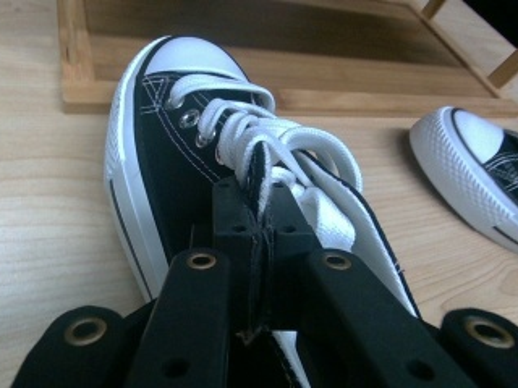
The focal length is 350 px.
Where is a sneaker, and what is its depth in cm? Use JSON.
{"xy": [491, 165], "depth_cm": 24.0}
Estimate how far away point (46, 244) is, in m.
0.165
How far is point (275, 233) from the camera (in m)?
0.081
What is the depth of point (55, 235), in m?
0.169
